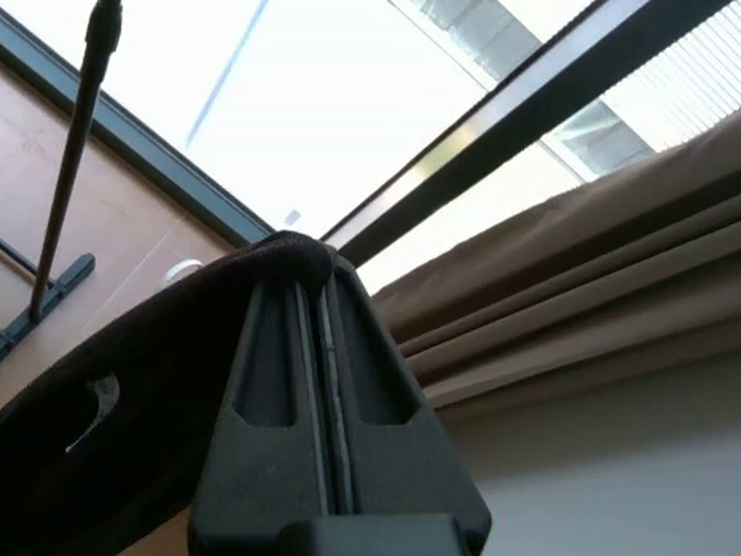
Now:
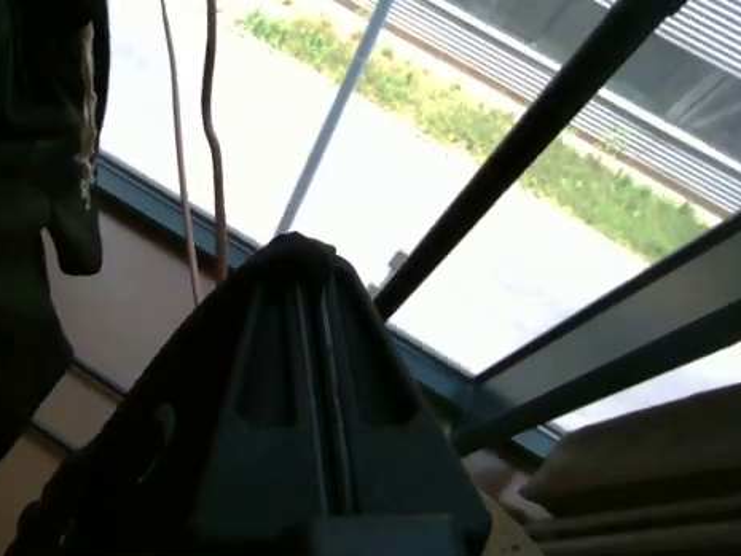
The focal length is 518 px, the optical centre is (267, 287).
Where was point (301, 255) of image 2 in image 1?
on the gripper
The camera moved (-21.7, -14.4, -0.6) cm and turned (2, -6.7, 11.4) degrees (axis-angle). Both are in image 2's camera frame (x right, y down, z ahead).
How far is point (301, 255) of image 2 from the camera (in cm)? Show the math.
Same point in image 1: it moves with the camera, so can't triangulate
Depth ~ 10.5 cm
